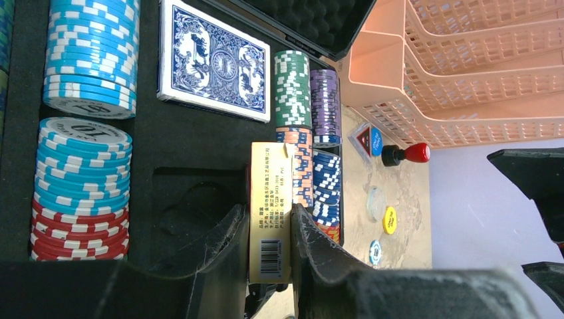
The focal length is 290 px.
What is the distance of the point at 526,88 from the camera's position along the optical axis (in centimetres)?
46.9

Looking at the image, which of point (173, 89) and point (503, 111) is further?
point (503, 111)

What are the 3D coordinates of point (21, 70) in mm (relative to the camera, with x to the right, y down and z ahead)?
(-117, -41, 125)

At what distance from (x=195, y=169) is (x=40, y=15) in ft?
0.358

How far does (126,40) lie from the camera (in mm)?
144

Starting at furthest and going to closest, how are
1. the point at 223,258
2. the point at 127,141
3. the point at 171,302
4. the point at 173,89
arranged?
the point at 173,89, the point at 127,141, the point at 223,258, the point at 171,302

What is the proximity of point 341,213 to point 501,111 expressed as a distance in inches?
16.42

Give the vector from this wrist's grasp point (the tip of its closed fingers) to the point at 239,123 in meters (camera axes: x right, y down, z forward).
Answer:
(-0.027, -0.054, 0.066)

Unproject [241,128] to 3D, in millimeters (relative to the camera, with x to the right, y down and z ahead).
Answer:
(-33, -25, 215)

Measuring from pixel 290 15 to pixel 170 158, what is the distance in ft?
0.605

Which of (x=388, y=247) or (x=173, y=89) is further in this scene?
(x=388, y=247)

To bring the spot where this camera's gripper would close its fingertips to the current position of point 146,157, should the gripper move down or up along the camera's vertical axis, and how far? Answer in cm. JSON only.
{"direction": "up", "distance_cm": 2.8}

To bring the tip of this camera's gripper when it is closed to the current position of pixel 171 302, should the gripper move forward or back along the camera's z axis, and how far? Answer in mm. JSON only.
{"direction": "back", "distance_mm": 108}

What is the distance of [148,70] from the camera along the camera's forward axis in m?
0.166

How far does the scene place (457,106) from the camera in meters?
0.556

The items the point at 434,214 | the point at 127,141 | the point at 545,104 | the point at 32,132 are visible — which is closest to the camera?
the point at 32,132

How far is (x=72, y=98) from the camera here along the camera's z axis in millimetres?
129

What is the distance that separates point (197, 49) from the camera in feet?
0.607

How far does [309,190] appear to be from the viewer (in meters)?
0.245

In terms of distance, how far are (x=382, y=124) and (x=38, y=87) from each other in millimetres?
463

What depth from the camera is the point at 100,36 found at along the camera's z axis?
13.5 centimetres

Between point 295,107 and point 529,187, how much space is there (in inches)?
7.94

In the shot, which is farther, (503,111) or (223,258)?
(503,111)

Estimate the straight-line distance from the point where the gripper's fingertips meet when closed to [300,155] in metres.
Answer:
0.101

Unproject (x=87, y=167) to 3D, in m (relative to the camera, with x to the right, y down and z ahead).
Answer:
(-0.091, 0.003, 0.130)

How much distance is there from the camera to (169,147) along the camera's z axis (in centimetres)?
17.3

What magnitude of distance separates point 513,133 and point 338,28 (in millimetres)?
355
